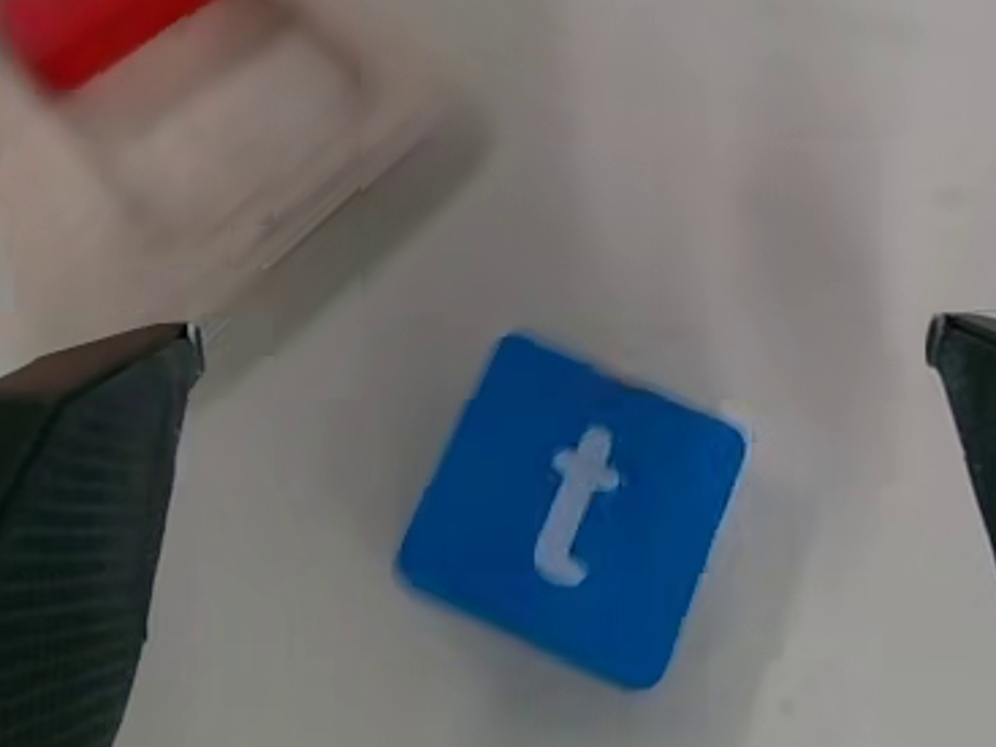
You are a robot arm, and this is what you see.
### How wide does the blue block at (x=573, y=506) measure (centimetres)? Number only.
3.1

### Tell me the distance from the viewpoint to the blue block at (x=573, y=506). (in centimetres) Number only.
11.7

